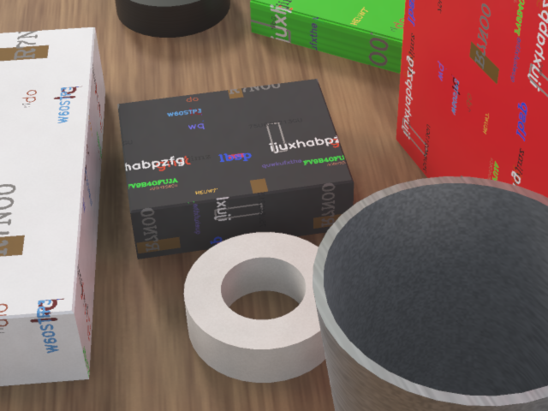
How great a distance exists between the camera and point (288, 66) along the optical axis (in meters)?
0.54

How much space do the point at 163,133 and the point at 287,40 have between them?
0.12 m

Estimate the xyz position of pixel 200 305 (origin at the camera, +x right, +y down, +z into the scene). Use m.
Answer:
(-0.027, 0.037, 0.398)

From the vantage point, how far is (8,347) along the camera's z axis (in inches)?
15.00

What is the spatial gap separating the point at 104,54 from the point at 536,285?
298 millimetres

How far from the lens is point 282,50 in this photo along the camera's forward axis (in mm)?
550

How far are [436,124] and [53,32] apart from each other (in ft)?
0.60

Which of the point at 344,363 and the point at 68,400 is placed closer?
the point at 344,363

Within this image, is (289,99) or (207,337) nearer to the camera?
(207,337)

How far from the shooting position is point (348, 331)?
327 mm

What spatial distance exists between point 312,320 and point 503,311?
0.08m

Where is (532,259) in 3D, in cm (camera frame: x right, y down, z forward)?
(7.7, 1.6, 32.3)

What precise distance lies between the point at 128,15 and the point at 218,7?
4.8 centimetres

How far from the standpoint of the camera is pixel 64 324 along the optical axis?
37.5 cm

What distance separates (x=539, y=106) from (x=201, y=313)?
0.14 meters

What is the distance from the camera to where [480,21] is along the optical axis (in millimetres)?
391

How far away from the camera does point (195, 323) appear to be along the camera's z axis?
0.39 m

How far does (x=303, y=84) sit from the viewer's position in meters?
0.48

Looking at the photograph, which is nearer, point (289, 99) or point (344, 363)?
point (344, 363)

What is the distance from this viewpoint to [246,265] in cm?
41.6

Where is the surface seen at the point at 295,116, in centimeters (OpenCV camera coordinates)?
(0.9, -3.8, 46.5)

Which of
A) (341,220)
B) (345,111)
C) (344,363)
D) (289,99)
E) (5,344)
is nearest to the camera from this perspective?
(344,363)

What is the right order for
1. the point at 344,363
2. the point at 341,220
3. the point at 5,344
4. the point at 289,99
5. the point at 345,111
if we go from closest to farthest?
1. the point at 344,363
2. the point at 341,220
3. the point at 5,344
4. the point at 289,99
5. the point at 345,111
